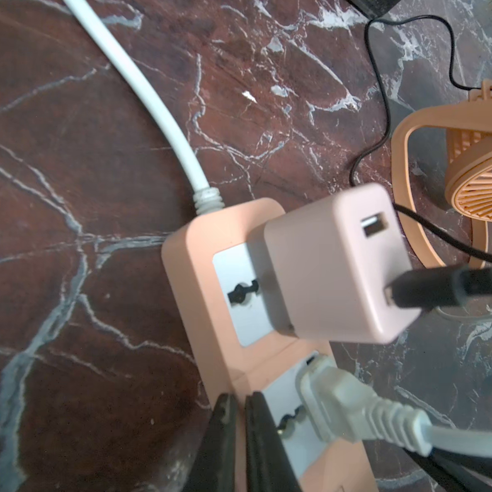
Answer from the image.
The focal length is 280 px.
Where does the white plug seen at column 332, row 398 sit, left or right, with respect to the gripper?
right
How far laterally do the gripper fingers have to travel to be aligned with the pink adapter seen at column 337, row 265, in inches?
1.1 inches to the right
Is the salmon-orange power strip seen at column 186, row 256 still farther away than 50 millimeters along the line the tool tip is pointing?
no
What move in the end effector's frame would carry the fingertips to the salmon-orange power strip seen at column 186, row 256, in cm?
1.9 centimeters to the left / 4.0 centimeters up / 2.5 centimeters forward
